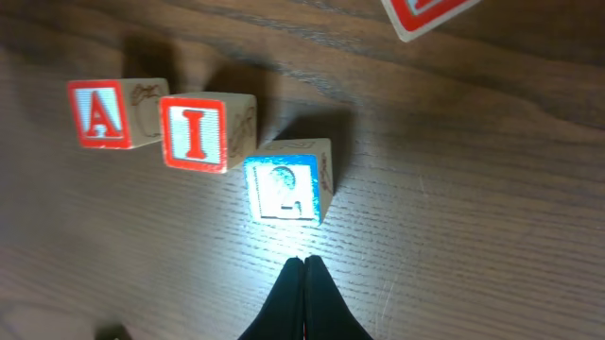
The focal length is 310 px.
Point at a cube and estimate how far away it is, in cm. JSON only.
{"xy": [114, 104], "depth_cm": 12.9}
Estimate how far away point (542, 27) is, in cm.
10.8
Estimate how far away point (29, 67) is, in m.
0.175
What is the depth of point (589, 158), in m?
0.115
